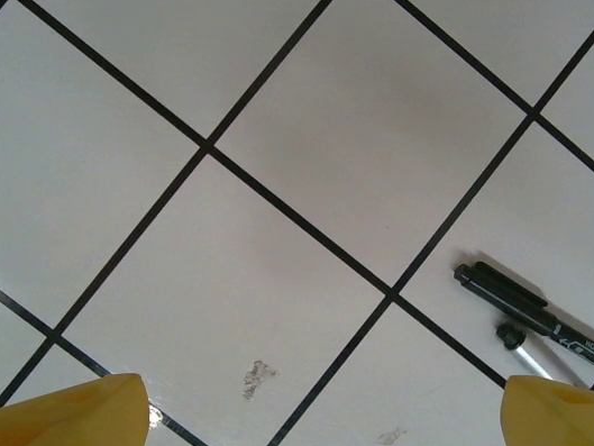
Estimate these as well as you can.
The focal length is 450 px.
Camera distance of the spot at pixel (x=224, y=363) in cm? Maybe 18.6 centimetres.
How far back from the lens is the spot at pixel (x=219, y=132) in cm? Somewhere near 18.6 centimetres.
In three-dimensional space, how far apart are the spot at pixel (x=326, y=187) and the spot at pixel (x=219, y=132) in cm? approx 5.0 centimetres
What depth does the camera see the spot at pixel (x=326, y=187) at in cm? The depth is 18.7 centimetres.
In this picture, how far from the camera is the spot at pixel (x=184, y=127) in cm? About 18.6 centimetres from the camera.
Which is at a greater distance from the camera, the spot at pixel (x=249, y=340) or the spot at pixel (x=40, y=422)? The farther one is the spot at pixel (x=249, y=340).
i need the depth for the spot at pixel (x=166, y=72)
I need it in cm. The spot at pixel (x=166, y=72) sits about 18.6 centimetres away.
How far are the spot at pixel (x=166, y=72) and the spot at pixel (x=224, y=363) from each other in cm? Somewhere around 12.3 centimetres.
